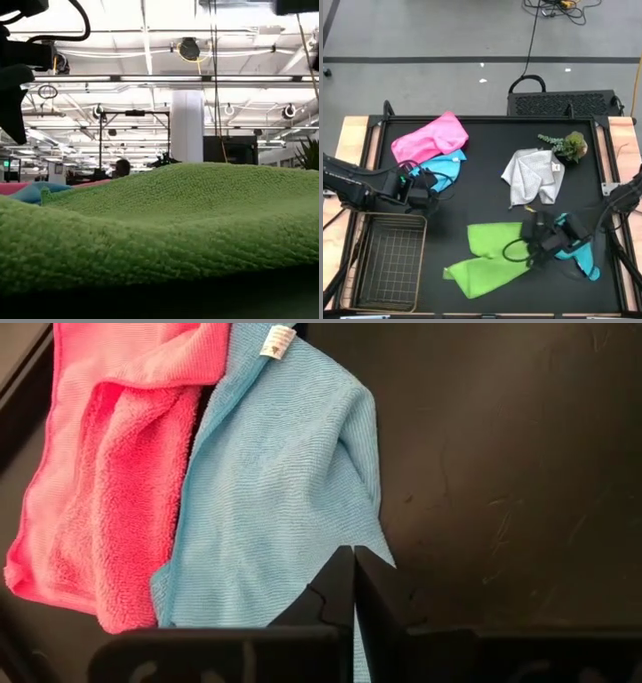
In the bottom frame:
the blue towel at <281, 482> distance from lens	18.4 cm
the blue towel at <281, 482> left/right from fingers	left 3.4 cm
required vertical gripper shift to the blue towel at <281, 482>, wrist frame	up 0.5 cm
